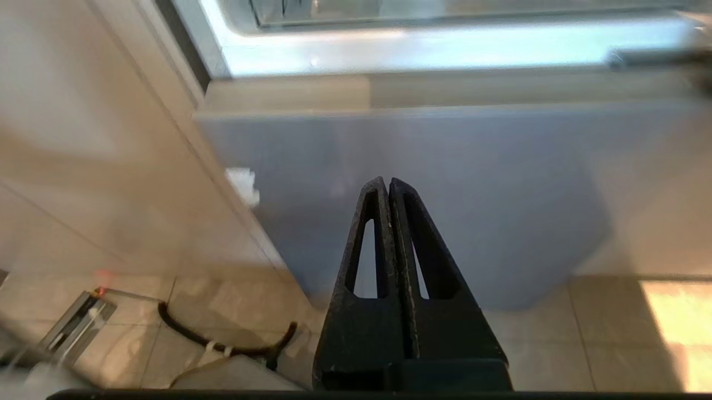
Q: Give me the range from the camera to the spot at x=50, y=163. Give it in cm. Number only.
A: 60.9
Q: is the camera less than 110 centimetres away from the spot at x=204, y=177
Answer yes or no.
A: Yes
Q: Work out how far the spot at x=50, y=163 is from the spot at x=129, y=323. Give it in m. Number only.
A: 0.694
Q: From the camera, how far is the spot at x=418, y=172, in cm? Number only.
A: 47.0
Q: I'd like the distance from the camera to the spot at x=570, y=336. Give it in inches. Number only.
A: 35.6
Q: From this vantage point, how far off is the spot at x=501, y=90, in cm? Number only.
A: 39.8
